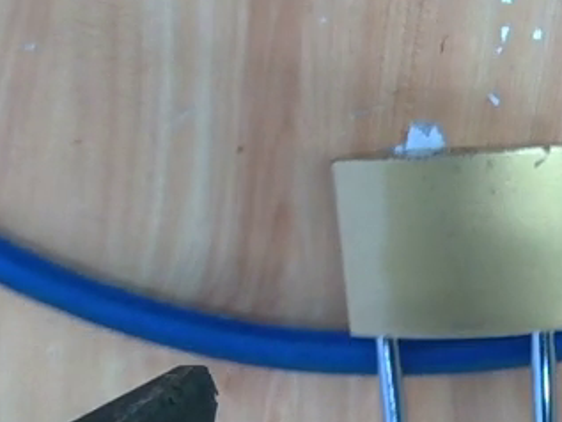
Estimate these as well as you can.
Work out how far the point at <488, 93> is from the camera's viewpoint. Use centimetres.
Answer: Roughly 18.5 cm
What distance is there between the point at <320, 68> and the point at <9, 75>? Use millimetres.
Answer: Roughly 83 mm
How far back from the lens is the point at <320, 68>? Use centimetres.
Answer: Roughly 19.6 cm
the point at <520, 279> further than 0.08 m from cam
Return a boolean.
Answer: True
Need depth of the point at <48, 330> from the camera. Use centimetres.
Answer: Roughly 24.4 cm
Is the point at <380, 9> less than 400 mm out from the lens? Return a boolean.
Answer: True
